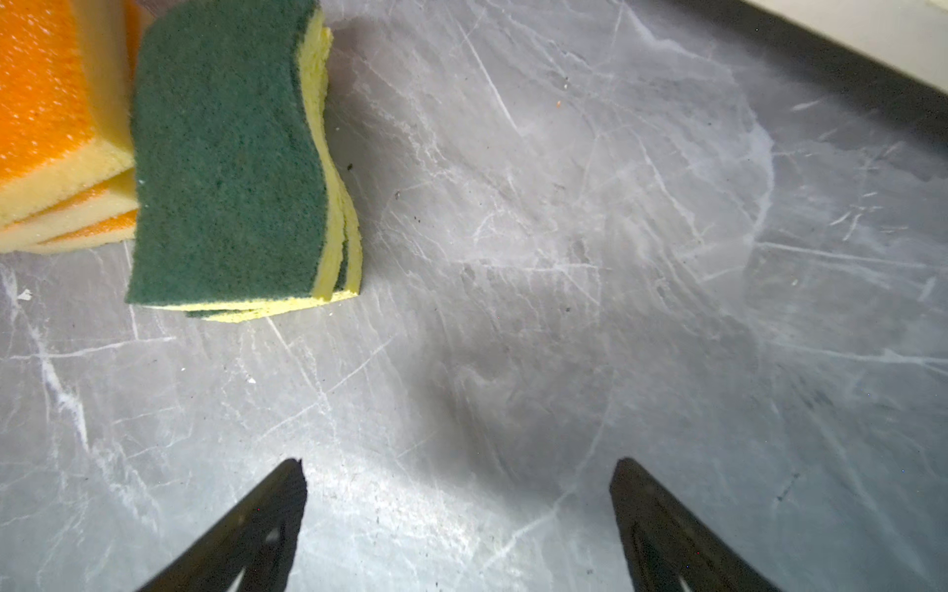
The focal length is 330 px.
Looking through the wrist camera, the vertical separation between the gripper's forward line and the orange-topped sponge near 74,157 is 74 millimetres up.
Looking down the gripper's axis, the fingertips are behind the orange-topped sponge near 74,157 by 60 millimetres.
The axial distance from the jaws to the green-topped sponge near 248,220 is 47 millimetres.
The green-topped sponge near 248,220 lies to the gripper's left.
With the gripper as reference, the orange-topped sponge near 74,157 sits to the left.
